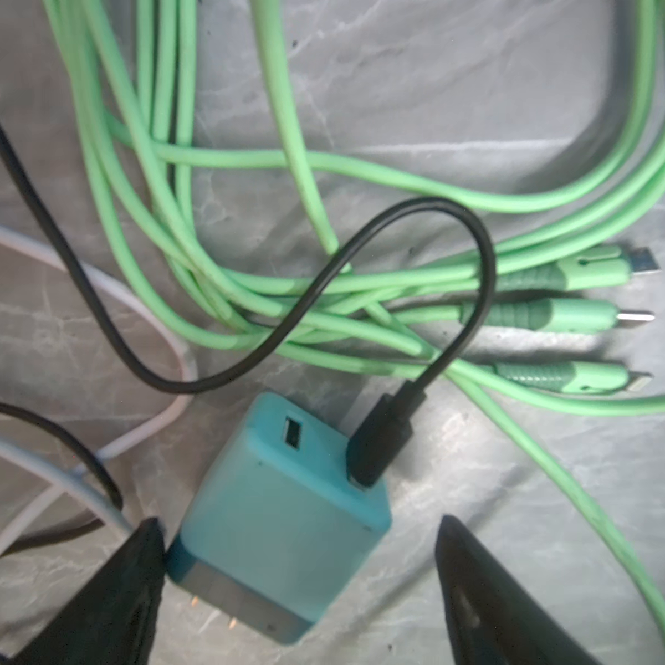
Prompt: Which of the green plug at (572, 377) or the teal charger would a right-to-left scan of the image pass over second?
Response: the teal charger

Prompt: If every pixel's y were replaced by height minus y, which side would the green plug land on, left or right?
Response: right

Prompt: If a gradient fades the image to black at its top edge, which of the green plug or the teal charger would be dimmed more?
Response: the green plug

